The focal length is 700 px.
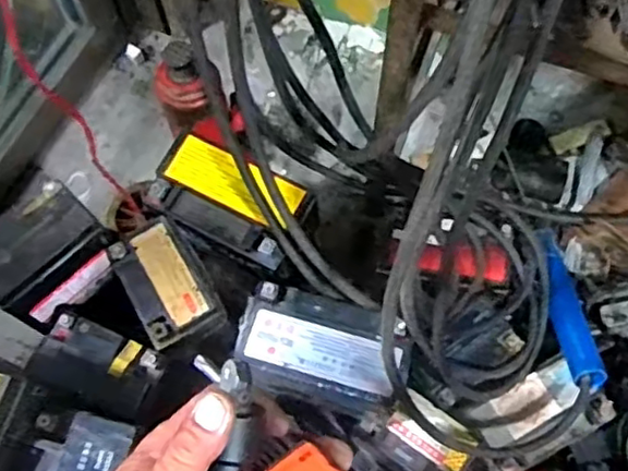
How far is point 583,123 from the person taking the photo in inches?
36.82

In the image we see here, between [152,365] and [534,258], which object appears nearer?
[152,365]

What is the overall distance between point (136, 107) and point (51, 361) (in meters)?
0.455

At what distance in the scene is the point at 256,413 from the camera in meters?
0.367

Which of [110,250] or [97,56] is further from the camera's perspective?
[97,56]

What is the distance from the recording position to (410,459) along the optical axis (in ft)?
2.201

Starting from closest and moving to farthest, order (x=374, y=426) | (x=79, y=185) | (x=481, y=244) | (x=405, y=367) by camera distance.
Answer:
(x=405, y=367) < (x=374, y=426) < (x=481, y=244) < (x=79, y=185)

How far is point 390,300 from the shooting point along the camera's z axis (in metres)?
0.485

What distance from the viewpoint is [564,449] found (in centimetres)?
73.4

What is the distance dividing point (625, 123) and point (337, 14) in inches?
16.36

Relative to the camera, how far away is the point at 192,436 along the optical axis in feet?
1.130

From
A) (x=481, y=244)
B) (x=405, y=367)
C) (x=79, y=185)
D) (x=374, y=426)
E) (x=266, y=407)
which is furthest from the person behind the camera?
(x=79, y=185)

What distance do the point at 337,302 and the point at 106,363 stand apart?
211 millimetres

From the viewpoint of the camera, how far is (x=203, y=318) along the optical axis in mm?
624

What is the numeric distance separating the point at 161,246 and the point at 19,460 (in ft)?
0.707

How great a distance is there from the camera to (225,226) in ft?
2.151

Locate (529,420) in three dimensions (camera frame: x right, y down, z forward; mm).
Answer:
(223, 192, 708)

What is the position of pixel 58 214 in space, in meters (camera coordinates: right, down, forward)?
(-0.225, -0.018, 0.616)

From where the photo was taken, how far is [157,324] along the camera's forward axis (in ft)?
2.012

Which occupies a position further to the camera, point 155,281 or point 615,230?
point 615,230

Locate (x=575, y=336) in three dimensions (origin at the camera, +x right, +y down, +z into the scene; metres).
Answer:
(0.273, 0.106, 0.722)

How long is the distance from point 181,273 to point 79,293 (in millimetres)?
121

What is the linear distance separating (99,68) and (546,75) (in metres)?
0.620
